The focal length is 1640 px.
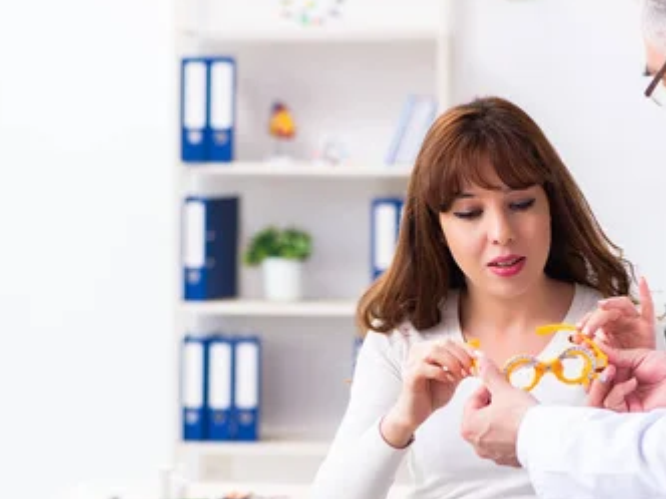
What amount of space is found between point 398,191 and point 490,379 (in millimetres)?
3088

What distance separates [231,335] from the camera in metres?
4.76

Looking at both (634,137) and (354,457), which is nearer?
(354,457)

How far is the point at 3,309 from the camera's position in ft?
16.9

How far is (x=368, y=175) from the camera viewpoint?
472 cm

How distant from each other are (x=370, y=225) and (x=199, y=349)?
661 mm

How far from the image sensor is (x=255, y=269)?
16.3ft

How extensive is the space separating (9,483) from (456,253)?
3.12 m

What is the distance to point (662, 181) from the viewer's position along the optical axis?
189 inches

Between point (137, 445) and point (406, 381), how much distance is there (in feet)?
10.1

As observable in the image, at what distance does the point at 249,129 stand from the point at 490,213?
107 inches

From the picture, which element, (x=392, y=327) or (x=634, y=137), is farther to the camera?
(x=634, y=137)

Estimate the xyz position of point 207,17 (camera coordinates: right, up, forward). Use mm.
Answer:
(-378, 703, 5005)

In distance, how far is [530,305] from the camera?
2411 mm

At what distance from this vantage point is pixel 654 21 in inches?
65.8

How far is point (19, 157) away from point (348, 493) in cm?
308

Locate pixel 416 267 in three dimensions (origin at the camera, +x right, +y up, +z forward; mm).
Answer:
(124, -27, 2450)

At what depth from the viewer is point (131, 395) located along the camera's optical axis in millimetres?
5106

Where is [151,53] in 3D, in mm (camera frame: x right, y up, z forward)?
(-549, 596, 5035)

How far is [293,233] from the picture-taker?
191 inches
